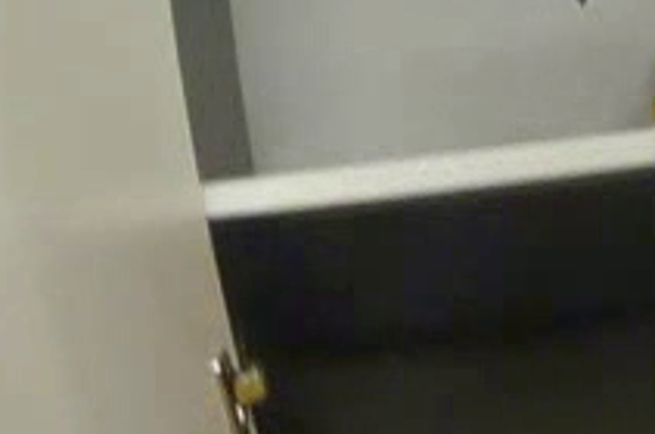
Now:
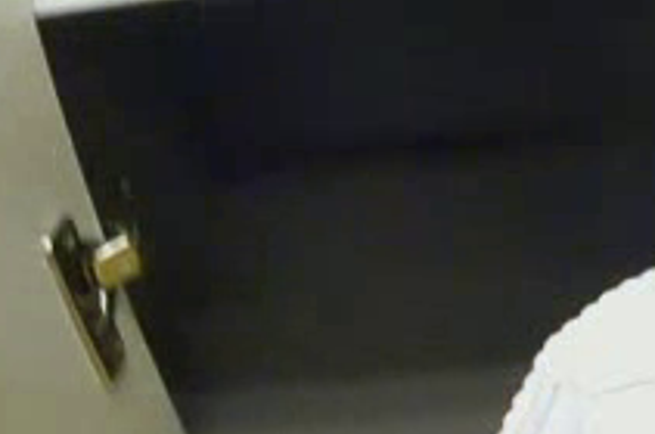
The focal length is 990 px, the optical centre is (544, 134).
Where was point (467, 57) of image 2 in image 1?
[472, 257]
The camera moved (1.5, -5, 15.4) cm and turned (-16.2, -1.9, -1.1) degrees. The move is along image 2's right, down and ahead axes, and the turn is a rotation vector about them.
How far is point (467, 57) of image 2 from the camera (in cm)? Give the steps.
In image 1: (472, 257)
Lens distortion: too large to triangulate
Depth ≈ 52.1 cm
